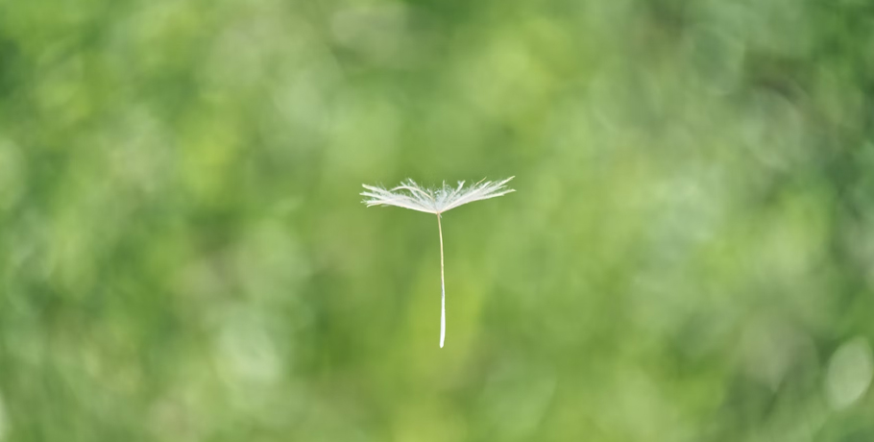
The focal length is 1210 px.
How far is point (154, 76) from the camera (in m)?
0.106
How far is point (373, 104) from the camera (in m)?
0.105
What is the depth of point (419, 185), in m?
0.102
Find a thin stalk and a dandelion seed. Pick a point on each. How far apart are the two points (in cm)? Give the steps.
Thin stalk: pixel (442, 287), depth ≈ 10.4 cm
Dandelion seed: pixel (436, 208), depth ≈ 9.9 cm
Gap across the image ≈ 0.7 cm
Depth gap = 10.4 − 9.9 = 0.5 cm
Total distance = √(gap across the image² + depth gap²) = √(0.7² + 0.5²) = 0.9 cm
